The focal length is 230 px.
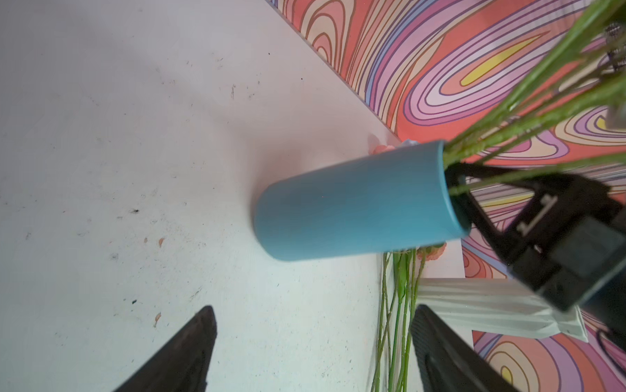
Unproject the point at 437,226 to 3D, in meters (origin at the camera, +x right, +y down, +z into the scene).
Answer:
(0.092, 0.020, 0.173)

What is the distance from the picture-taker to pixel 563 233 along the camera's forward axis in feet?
0.479

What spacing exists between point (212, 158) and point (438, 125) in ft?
1.928

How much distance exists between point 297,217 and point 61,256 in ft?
0.625

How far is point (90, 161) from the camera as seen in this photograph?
0.670ft

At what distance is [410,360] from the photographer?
1.457 feet

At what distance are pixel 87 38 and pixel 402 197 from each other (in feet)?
1.061

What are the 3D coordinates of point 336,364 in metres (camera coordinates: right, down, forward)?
(0.032, 0.218, 0.332)

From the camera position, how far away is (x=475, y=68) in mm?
487

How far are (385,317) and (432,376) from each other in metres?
0.382

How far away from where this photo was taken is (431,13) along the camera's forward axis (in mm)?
418

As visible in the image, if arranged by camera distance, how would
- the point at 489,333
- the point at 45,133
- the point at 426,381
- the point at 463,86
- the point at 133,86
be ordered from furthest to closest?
the point at 489,333 → the point at 463,86 → the point at 133,86 → the point at 45,133 → the point at 426,381

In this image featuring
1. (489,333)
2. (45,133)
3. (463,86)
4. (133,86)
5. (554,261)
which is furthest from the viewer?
(489,333)

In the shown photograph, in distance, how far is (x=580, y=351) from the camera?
54.0 cm

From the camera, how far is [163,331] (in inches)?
8.41

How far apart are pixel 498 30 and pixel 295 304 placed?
0.572m

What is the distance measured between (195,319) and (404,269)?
457 millimetres

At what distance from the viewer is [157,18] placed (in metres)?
0.270

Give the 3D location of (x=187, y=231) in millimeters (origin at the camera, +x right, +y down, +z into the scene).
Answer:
(-130, 34, 244)

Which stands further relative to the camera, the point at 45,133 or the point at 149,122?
the point at 149,122

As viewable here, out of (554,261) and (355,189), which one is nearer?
(554,261)

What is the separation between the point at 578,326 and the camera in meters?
0.316

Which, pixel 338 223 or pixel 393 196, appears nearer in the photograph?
pixel 393 196
